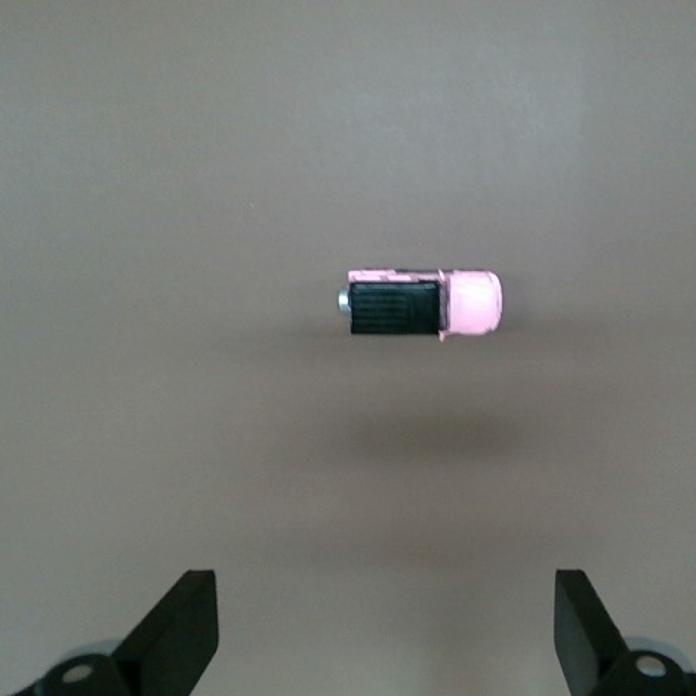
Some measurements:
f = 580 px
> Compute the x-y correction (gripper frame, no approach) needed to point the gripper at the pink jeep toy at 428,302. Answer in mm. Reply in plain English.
You'd move 14 millimetres to the right and 83 millimetres up.
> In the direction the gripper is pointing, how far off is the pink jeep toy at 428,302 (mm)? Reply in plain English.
Around 296 millimetres to go.
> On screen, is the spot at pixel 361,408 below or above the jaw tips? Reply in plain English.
In the 2D image, the spot at pixel 361,408 is above the jaw tips.
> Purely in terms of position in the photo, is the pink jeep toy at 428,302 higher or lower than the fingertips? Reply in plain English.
The pink jeep toy at 428,302 is higher in the photo.
